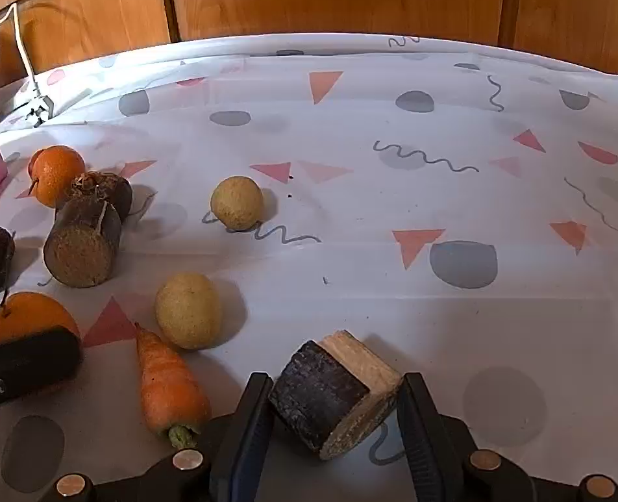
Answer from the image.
1. what is distance of the patterned tablecloth located at x=474, y=162 to the camera
Reply in plain English.
Around 23.4 centimetres.
2. What distance is the dark cut chunk located at x=333, y=395 from the camera at? Reply in plain English.
About 9.8 centimetres from the camera.
3. how far apart the patterned tablecloth located at x=474, y=162 and the dark cut chunk located at x=333, y=395
Reply in plain English.
I get 19.3 centimetres.
4. If you stretched a string from the surface at x=332, y=186 straight to the surface at x=251, y=457, how long would it be? Reply in plain English.
I get 16.1 centimetres.
5. Depth estimate for the surface at x=251, y=457, please. Reply in plain English.
8.3 centimetres from the camera.
6. Who's closer to the camera, the surface at x=566, y=135 or the surface at x=65, y=284? Reply in plain English.
The surface at x=65, y=284 is the nearer one.
7. in the picture how much farther away the surface at x=476, y=153 is than the surface at x=133, y=244
Reply in plain English.
My estimate is 5.1 centimetres.
